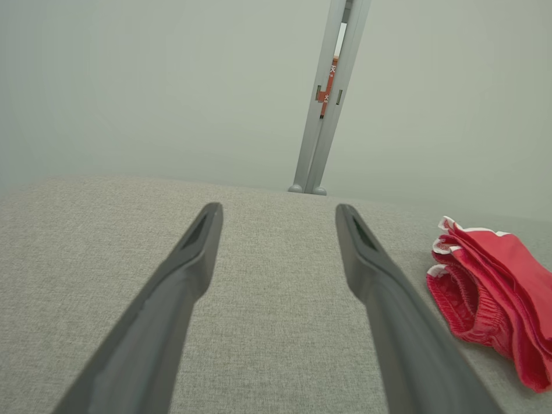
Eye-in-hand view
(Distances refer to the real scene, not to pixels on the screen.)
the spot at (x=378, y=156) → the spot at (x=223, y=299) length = 64.2 cm
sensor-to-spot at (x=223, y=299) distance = 25.1 cm
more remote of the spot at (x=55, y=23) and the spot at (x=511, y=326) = the spot at (x=55, y=23)
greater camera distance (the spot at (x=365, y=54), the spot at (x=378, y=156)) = the spot at (x=378, y=156)
